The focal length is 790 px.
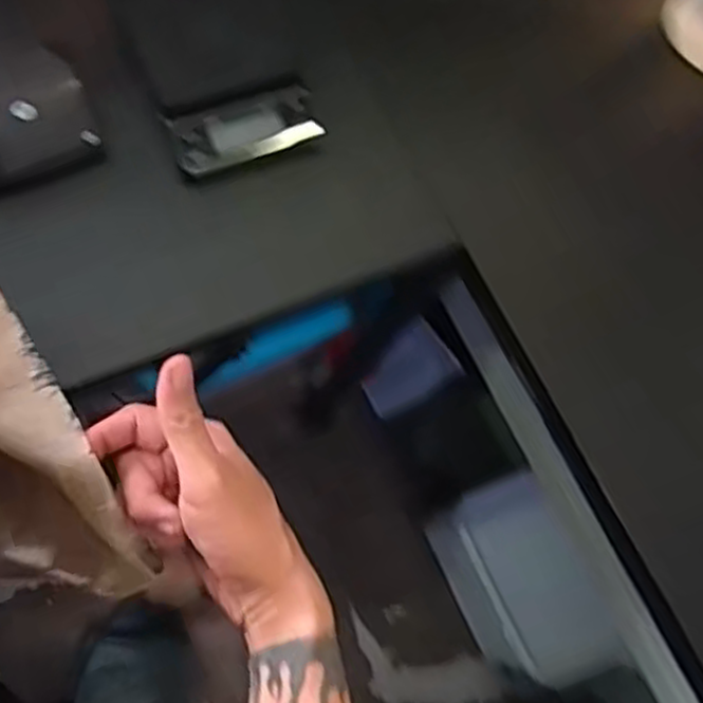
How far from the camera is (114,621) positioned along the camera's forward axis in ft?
4.57

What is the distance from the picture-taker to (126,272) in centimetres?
67.7

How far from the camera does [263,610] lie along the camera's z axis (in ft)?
1.33

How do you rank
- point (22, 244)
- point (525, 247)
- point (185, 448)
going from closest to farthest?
point (185, 448) → point (22, 244) → point (525, 247)

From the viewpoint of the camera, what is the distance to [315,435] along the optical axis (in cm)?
152.0

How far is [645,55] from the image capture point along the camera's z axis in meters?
0.82

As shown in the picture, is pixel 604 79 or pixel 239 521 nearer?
pixel 239 521

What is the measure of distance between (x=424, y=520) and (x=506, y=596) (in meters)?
0.20

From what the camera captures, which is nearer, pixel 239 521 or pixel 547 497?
pixel 239 521

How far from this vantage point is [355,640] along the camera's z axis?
1484 millimetres

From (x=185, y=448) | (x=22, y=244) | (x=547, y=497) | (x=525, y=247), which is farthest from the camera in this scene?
(x=547, y=497)

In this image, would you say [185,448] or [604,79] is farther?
[604,79]

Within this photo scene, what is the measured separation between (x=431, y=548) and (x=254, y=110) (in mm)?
1011

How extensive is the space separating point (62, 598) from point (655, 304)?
3.590ft

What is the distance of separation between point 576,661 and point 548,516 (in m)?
0.20

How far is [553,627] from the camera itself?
1.33m

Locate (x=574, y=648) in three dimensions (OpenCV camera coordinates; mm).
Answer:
(296, 419, 1314)

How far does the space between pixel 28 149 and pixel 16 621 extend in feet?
3.43

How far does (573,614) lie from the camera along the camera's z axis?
4.330ft

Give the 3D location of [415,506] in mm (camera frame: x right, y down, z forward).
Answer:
(93, 268, 1516)

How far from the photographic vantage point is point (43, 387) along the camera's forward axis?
0.41 meters

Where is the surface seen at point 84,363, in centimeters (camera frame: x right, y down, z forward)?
(-24.3, 1.1, 68.4)

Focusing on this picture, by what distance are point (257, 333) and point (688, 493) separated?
476 mm
